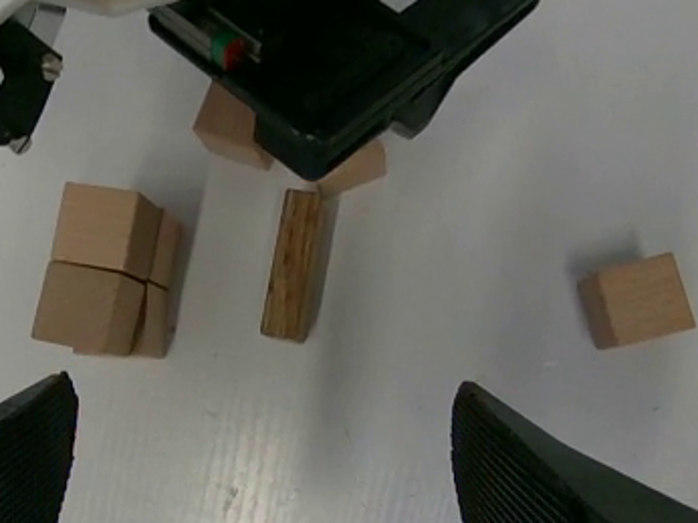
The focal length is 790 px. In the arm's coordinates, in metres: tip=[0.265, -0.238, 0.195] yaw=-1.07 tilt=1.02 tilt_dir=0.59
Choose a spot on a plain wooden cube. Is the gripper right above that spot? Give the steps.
Plain wooden cube: at (636, 301)
Spot straight below the gripper: (340, 405)
Gap right in the picture ≈ 0.113 m
Gap up in the picture ≈ 0.040 m
Picture right, in the arm's axes = (cos(yaw), sin(yaw)) = (cos(-1.07), sin(-1.07)) = (0.480, -0.877)
Picture up, in the arm's axes = (-sin(yaw), cos(yaw)) = (0.877, 0.480)
Move = gap right × picture right + gap up × picture up = 0.113 × (0.480, -0.877) + 0.040 × (0.877, 0.480) = (0.089, -0.080) m
Target = tip + move = (0.265, -0.238) + (0.089, -0.080) = (0.354, -0.318) m
Distance to move = √(0.089² + (-0.080)²) = 0.120 m
Lined up (within 0.02 m)? 0.120 ≥ 0.02, so no
